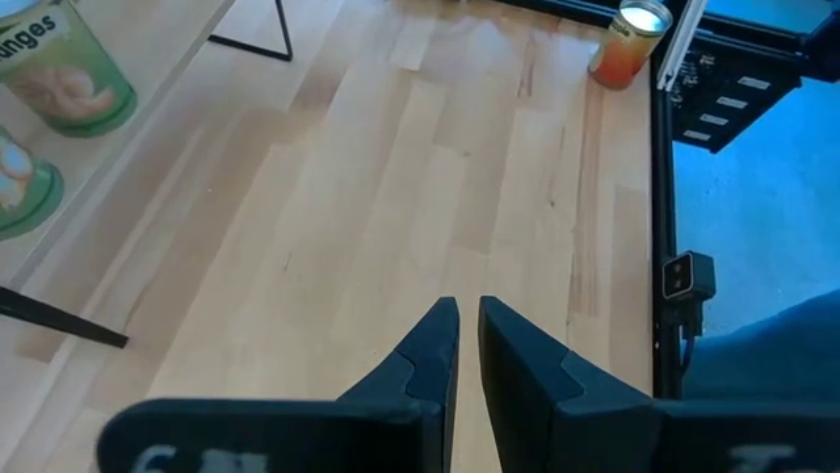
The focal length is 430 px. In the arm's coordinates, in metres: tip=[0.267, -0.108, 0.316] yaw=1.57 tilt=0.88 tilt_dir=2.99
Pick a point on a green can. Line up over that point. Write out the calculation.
Green can: pixel (30, 178)
Going straight down, the gripper lands at: (374, 433)
Gap right in the image ≈ -0.244 m
Gap up in the image ≈ 0.135 m
Image right, in the arm's axes = (cos(yaw), sin(yaw)) = (cos(1.57), sin(1.57)) = (0.001, 1.000)
Image up, in the arm's axes = (-sin(yaw), cos(yaw)) = (-1.000, 0.001)
Move = gap right · image right + gap up · image up = -0.244 · (0.001, 1.000) + 0.135 · (-1.000, 0.001) = (-0.135, -0.244) m
New position = tip + move = (0.267, -0.108) + (-0.135, -0.244) = (0.132, -0.352) m
Distance to move = √((-0.135)² + (-0.244)²) = 0.279 m
Already lined up (within 0.02 m)? 0.279 ≥ 0.02, so no
